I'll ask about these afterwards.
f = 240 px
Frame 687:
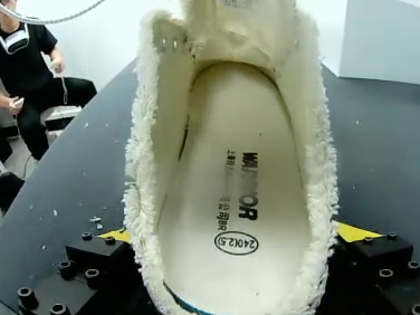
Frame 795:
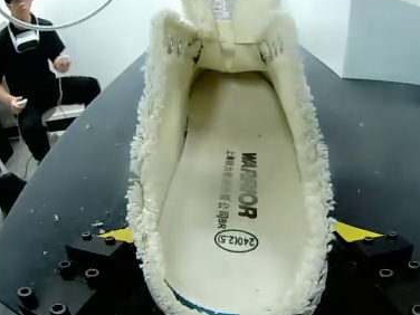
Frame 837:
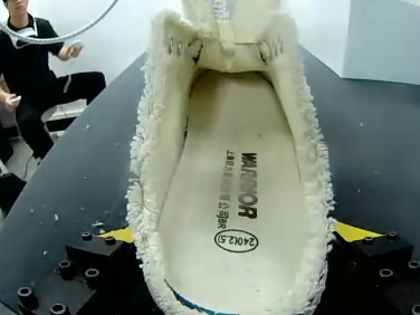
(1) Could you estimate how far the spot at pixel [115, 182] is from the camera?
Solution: 0.163 m
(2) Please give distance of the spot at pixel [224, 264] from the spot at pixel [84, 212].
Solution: 0.109 m
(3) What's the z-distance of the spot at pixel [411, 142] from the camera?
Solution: 0.165 m
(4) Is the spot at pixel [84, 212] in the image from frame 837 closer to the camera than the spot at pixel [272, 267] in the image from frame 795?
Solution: No
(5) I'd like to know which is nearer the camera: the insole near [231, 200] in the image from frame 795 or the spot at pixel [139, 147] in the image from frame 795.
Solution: The spot at pixel [139, 147] in the image from frame 795
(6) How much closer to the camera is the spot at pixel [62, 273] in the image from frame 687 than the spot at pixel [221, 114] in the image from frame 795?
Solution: 0.084 m
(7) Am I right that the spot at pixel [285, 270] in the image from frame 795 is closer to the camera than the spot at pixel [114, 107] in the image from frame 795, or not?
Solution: Yes
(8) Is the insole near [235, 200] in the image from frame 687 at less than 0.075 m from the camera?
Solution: No
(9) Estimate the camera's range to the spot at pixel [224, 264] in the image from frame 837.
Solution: 0.082 m
